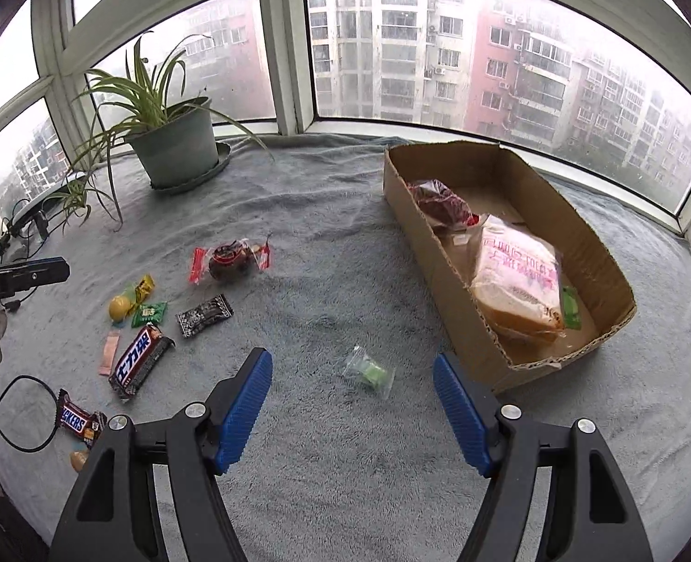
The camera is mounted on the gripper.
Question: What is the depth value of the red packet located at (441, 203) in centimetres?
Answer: 24.6 cm

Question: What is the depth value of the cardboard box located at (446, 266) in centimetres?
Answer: 18.1 cm

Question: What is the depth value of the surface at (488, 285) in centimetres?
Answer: 18.3 cm

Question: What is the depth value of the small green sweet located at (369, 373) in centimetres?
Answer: 18.8 cm

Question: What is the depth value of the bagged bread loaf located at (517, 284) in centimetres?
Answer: 17.8 cm

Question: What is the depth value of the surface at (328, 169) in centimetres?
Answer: 36.9 cm

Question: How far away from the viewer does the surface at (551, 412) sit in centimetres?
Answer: 15.9 cm

